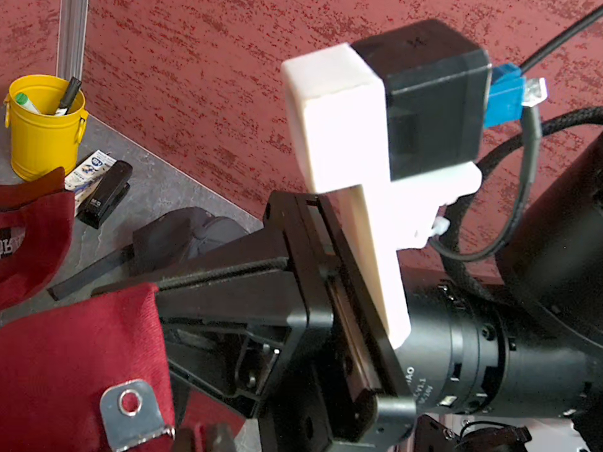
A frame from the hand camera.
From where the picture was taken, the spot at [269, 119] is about 67.2cm away.
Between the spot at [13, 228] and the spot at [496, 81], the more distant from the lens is the spot at [13, 228].
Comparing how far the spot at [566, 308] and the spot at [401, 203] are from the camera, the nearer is the spot at [401, 203].
